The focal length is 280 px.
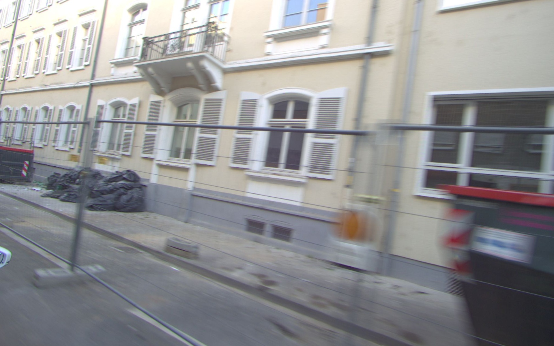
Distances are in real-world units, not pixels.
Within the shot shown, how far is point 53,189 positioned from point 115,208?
202 inches

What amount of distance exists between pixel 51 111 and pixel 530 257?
19.1 metres

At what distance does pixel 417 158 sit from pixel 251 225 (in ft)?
14.7

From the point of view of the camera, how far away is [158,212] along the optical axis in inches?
387

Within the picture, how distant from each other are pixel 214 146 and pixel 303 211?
3586 millimetres

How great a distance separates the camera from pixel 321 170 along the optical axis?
6942mm

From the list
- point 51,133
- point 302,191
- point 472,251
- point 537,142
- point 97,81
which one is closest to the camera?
point 472,251

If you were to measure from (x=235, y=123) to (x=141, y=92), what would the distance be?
16.5 feet

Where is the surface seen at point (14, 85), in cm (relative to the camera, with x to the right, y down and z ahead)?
(-1677, -586, 1812)

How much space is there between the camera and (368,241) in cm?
624

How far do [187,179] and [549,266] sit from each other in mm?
8752

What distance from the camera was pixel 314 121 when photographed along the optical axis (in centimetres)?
717

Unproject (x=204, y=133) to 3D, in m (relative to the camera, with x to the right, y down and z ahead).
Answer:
(-2.32, -1.42, 8.97)

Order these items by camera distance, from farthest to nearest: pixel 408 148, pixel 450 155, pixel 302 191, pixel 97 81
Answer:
pixel 97 81, pixel 450 155, pixel 302 191, pixel 408 148

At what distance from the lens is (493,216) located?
2401mm

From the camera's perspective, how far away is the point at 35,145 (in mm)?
15548

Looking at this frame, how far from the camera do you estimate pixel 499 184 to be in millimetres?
10316

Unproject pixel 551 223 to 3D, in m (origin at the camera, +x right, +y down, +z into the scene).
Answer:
(2.01, 0.30, 2.09)

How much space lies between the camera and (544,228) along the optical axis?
2123mm

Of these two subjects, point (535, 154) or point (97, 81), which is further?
point (97, 81)

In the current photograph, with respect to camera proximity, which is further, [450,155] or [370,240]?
[450,155]

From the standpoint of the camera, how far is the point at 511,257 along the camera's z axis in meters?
2.25

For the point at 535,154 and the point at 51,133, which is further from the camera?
the point at 51,133
